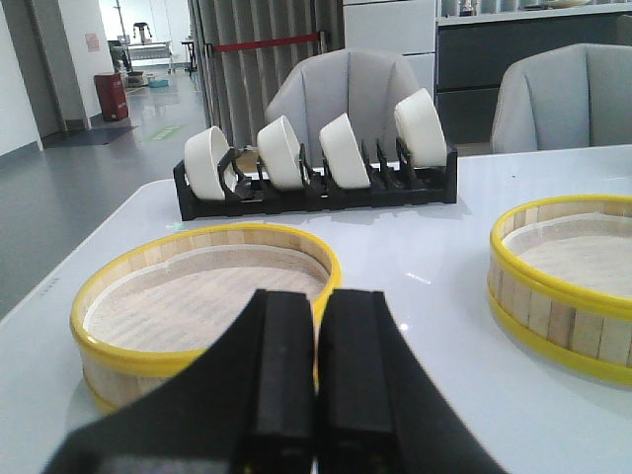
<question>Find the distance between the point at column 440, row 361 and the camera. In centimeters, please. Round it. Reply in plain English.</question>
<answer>The point at column 440, row 361 lies at roughly 39 cm from the camera.</answer>
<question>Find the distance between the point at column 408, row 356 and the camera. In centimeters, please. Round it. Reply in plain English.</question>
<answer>The point at column 408, row 356 lies at roughly 9 cm from the camera.</answer>
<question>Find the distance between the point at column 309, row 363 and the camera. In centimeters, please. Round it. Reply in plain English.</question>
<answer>The point at column 309, row 363 lies at roughly 9 cm from the camera.</answer>
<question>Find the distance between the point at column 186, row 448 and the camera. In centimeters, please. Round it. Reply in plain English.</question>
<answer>The point at column 186, row 448 lies at roughly 6 cm from the camera.</answer>
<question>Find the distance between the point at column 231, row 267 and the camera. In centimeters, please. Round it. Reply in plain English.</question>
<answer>The point at column 231, row 267 lies at roughly 51 cm from the camera.</answer>
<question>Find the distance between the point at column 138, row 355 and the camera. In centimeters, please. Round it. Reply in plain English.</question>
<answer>The point at column 138, row 355 lies at roughly 33 cm from the camera.</answer>
